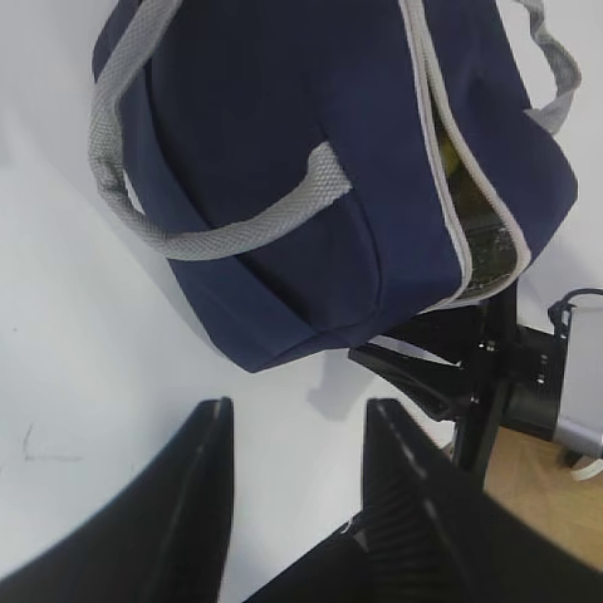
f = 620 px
<question>If someone viewed this photo upside down, would the zipper at pixel 430,84 look higher than the grey webbing handle at pixel 327,182 to them?</question>
<answer>no</answer>
<question>To make the grey webbing handle at pixel 327,182's bounding box enclose the zipper at pixel 430,84 as well, do you extend it on the left or right side?</question>
<answer>right</answer>
<question>If someone who confuses left with right were asked to point at the object on the right here, which would they point at, the zipper at pixel 430,84 or the grey webbing handle at pixel 327,182?</question>
<answer>the grey webbing handle</answer>
